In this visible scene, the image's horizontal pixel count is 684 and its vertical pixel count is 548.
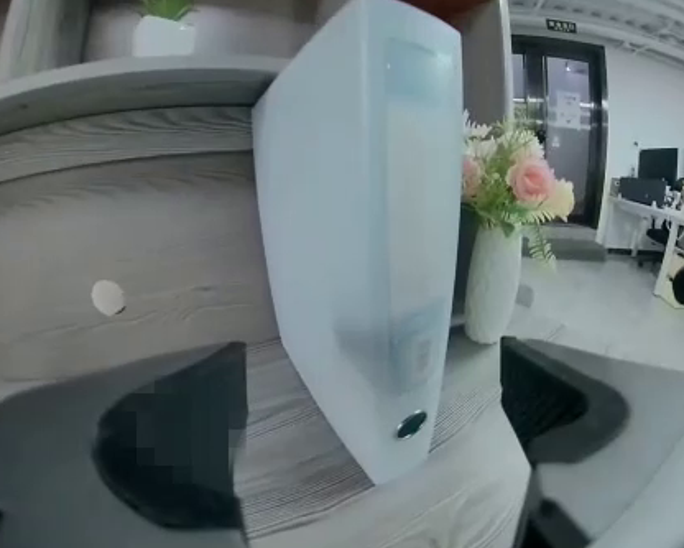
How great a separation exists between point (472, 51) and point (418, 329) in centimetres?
44.4

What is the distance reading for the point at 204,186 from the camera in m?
0.274

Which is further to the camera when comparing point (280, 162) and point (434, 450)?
point (434, 450)

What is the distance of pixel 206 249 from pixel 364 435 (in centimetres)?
27.2

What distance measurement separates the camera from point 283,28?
0.225 m

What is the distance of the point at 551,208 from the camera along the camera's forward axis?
17.4 cm

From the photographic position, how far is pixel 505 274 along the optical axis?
11.08 inches

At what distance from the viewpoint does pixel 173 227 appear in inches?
10.94

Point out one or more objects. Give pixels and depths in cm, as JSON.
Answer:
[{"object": "white file box", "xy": [362, 236], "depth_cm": 9.9}]

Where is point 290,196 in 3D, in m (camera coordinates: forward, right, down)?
(0.172, -0.038, -0.055)

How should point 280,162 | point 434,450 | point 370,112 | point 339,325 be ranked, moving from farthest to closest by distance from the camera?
point 434,450 > point 280,162 > point 339,325 > point 370,112

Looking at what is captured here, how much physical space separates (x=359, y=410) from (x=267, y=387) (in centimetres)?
18.2

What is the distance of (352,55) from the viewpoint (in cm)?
6.9

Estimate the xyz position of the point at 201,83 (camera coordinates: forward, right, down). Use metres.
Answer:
(0.158, -0.125, -0.151)

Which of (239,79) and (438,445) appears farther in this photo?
(438,445)

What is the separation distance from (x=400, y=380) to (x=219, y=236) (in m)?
0.275

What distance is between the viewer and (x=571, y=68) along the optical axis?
1.484 meters

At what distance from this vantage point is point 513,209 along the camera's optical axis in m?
0.200
